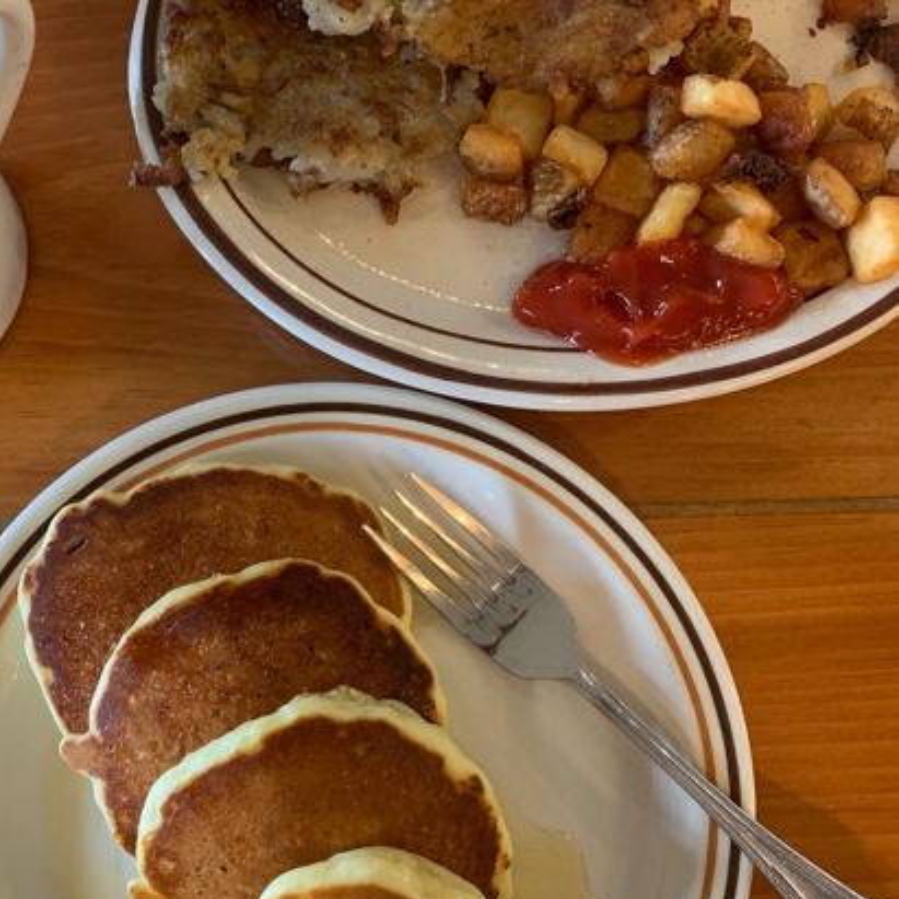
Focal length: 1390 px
**ok so the red ketchup or the fork tine @ column 436, row 596, which is the big one**
the red ketchup

**Judging from the image, how far is the fried potato cube @ column 692, row 149 from the golden brown pancake @ column 178, row 552 (centimeters)? Spell it out.**
nineteen centimetres

**Now find how far the red ketchup @ column 655, row 300 is from the fork tine @ column 436, row 596. Measure in centimeters. Spell it out.**
eleven centimetres

**Is the fried potato cube @ column 692, row 149 more than 0.68 centimetres wide, edge to edge?**
yes

**how long the breakfast food @ column 237, row 670 is (centimeters)? Spell it out.**
nine centimetres

**Which item takes up more length in the real world, the fried potato cube @ column 692, row 149 or the golden brown pancake @ column 178, row 552?**
the golden brown pancake

